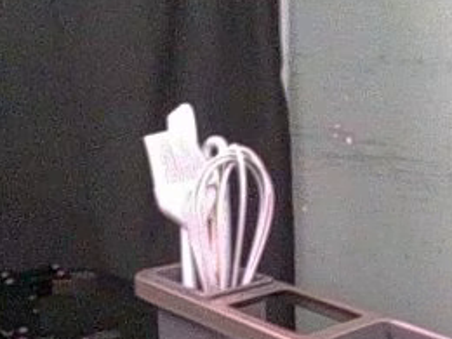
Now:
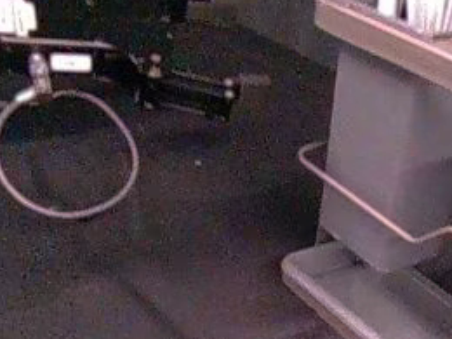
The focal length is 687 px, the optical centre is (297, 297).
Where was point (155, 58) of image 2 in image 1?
[23, 330]
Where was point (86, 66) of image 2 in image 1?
out of view
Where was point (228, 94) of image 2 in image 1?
out of view
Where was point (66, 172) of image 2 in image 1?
out of view
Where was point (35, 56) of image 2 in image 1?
out of view
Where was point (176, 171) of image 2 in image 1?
out of view
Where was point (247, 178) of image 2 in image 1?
out of view
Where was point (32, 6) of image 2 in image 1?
out of view
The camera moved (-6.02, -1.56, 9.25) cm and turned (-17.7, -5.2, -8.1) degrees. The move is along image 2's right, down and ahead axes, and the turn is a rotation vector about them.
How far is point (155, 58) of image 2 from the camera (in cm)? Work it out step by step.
In image 1: (23, 330)
Lens distortion: small
Corrected for the turn = (23, 330) rotated by (17.7, 5.2, 8.1) degrees = (97, 81)
Parallax in x = 97 - 155 = -58 px
Pixels from centre = 97 - 297 = -200 px
Depth = (focal length * move right - pixels from centre * move ahead) / parallax = (687 * (-6.02) - (-200) * 9.25) / (-58) = (-4135.74 - (-1850)) / (-58) = -2285.74 / (-58) = 39.4 cm
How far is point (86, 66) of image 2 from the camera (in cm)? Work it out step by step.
In image 1: out of view, so can't triangulate
Depth by eye: about 37.7 cm
